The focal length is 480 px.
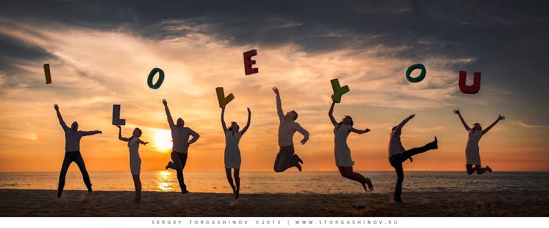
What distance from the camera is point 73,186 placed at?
4706 centimetres

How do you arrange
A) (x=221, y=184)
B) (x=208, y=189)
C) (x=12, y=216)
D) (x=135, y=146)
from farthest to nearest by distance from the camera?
(x=221, y=184) → (x=208, y=189) → (x=135, y=146) → (x=12, y=216)

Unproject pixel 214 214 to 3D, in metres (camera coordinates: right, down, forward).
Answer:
(-1.38, 2.30, 10.89)

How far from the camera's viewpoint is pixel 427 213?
11016 millimetres

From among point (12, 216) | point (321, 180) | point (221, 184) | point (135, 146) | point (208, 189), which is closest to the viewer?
point (12, 216)

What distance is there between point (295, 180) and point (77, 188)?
1549 inches

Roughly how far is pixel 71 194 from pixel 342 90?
382 inches

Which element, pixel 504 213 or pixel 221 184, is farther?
pixel 221 184

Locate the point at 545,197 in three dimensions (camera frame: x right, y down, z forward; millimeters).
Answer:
(8246, 2557, 14500)

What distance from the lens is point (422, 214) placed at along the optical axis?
10.7m

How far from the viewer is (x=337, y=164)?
12.0 metres

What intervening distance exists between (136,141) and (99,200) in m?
2.95

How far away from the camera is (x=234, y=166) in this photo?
38.9 ft

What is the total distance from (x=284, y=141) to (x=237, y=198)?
6.48ft

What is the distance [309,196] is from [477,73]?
20.9 ft

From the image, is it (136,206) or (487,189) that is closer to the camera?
(136,206)

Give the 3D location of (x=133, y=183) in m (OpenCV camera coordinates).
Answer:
(-16.46, 8.14, 55.44)

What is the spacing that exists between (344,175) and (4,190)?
1341 cm

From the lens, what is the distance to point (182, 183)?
13.5 m

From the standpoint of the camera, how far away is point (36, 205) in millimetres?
12578

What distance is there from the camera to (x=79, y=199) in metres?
14.2

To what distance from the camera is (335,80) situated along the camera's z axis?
12945 millimetres

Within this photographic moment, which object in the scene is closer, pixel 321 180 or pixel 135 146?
pixel 135 146
